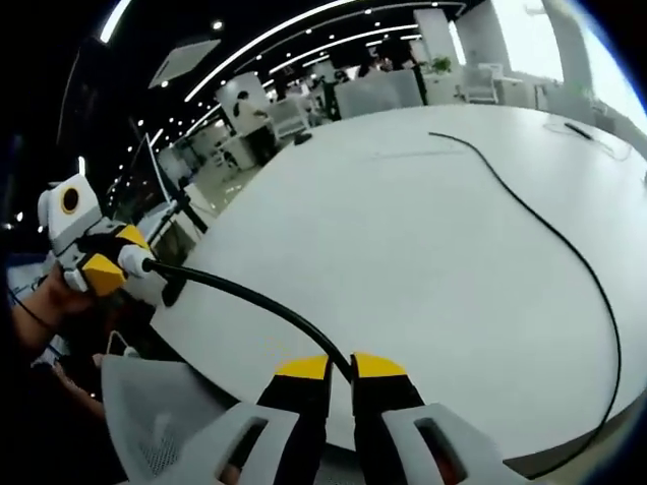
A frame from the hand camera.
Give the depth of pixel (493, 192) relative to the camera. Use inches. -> About 11.3 in from the camera.
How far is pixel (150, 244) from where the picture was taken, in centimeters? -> The depth is 45.9 cm.
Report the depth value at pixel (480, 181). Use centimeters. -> Close to 32.1 cm.
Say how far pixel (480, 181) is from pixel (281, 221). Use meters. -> Somewhere around 0.427 m.
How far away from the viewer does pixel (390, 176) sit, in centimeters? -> Estimated at 43.9 cm.
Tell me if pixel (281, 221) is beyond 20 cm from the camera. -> yes
